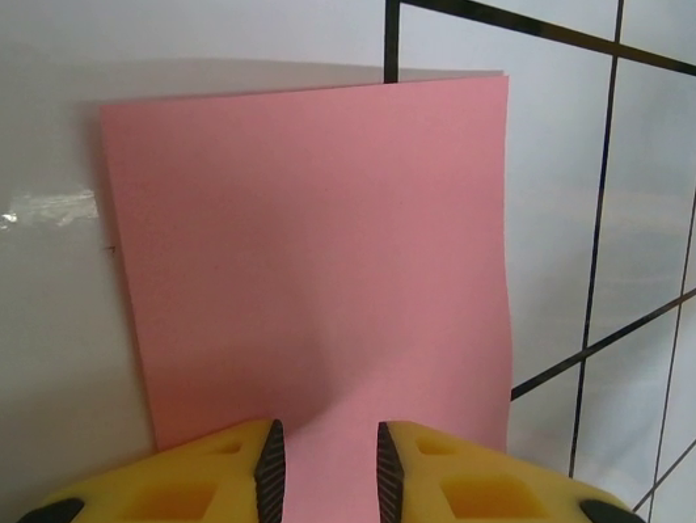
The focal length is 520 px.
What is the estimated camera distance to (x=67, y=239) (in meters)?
0.07

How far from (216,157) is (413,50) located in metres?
0.05

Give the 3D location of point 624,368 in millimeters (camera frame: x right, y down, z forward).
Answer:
(112, 43, 214)

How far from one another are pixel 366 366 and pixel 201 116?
0.06 metres

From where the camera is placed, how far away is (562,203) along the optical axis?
15.5cm

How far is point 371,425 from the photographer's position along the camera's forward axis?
0.11m

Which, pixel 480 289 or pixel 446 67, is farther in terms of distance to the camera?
pixel 480 289

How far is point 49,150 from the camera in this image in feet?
0.20

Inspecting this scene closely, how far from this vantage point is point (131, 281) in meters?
0.07

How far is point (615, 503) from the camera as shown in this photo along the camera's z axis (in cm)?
6.6

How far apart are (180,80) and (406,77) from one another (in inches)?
1.89

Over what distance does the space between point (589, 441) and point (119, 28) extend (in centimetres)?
20.6

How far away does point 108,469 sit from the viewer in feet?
0.24

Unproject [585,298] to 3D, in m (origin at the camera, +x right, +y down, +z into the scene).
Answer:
(0.079, 0.012, 0.177)

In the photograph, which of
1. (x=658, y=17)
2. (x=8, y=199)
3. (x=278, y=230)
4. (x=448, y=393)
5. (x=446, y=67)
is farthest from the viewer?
(x=658, y=17)

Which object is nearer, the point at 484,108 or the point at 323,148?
the point at 323,148

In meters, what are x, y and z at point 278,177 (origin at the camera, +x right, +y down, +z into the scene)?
(-0.012, -0.014, 0.086)

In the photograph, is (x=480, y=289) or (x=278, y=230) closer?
(x=278, y=230)

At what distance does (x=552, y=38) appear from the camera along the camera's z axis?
137 millimetres

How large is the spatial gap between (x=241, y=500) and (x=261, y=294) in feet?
0.11

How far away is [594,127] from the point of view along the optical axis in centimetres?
16.1

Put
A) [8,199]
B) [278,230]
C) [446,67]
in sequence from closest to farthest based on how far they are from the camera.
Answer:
[8,199] → [278,230] → [446,67]

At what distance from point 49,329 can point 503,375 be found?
4.70 inches
